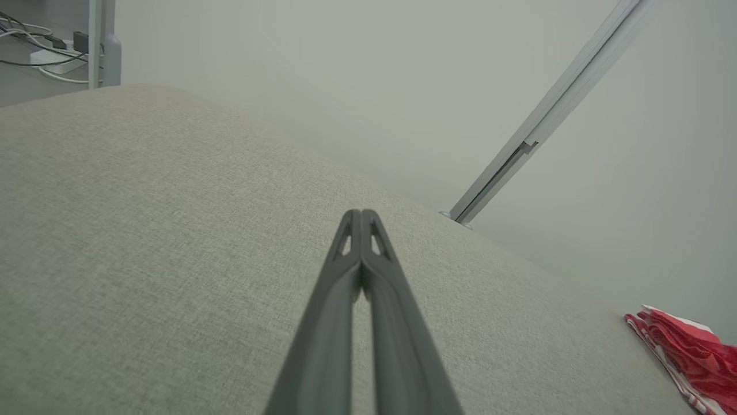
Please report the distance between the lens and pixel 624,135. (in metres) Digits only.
0.618
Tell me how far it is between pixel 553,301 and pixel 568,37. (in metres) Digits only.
0.507
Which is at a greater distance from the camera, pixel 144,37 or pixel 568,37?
pixel 144,37
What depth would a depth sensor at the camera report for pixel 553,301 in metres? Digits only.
0.383
